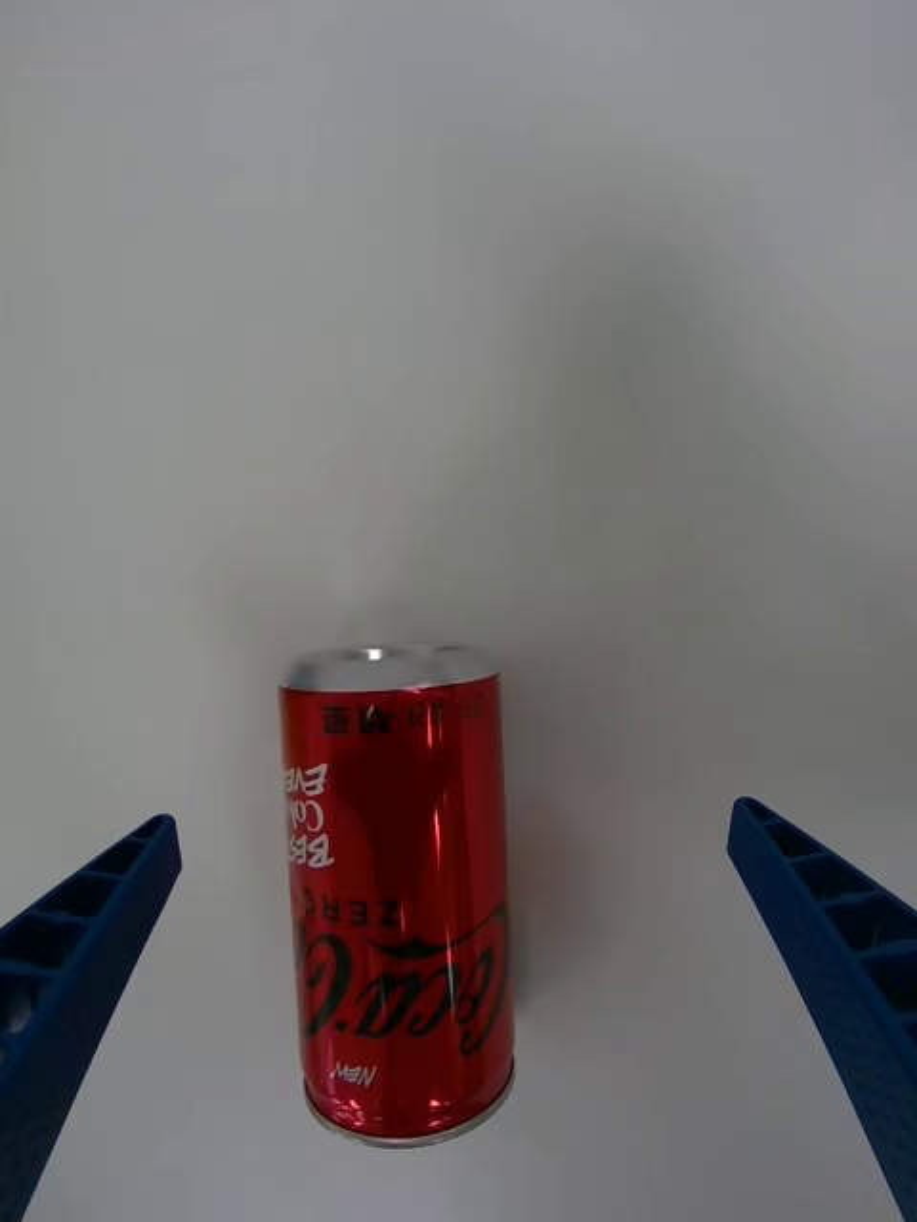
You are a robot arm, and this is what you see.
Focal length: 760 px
The actual length of the can is close to 0.12 meters.
The range from the camera to the can is 0.16 meters.
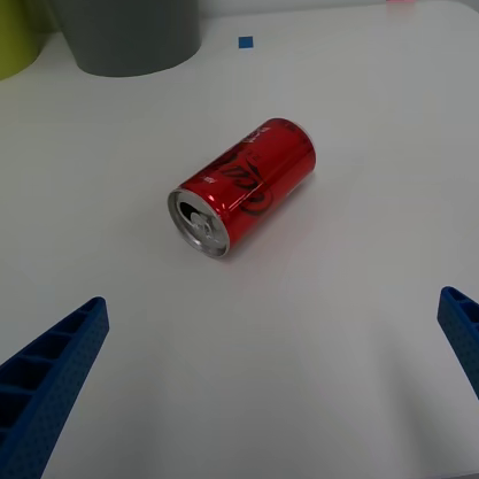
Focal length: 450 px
The range from the camera to the can is 0.28 meters.
